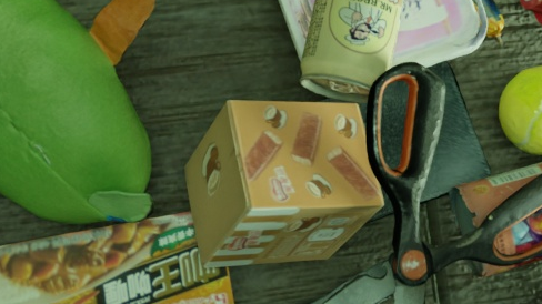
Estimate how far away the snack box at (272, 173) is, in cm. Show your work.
Edges: (187, 195), (384, 195)
Actual size ≈ 12.9 cm
Size in the image = 384 − 187 = 197 px
Focal length ≈ 1020 px
Depth = focal length × actual size ÷ size in the image = 1020 × 12.9 ÷ 197 = 66.8 cm
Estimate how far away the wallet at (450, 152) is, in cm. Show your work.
Edges: (374, 216), (489, 173)
Actual size ≈ 9.0 cm
Size in the image = √((489 − 374)² + (216 − 173)²) = 123 px
Depth = focal length × actual size ÷ size in the image = 1020 × 9.0 ÷ 123 = 74.6 cm
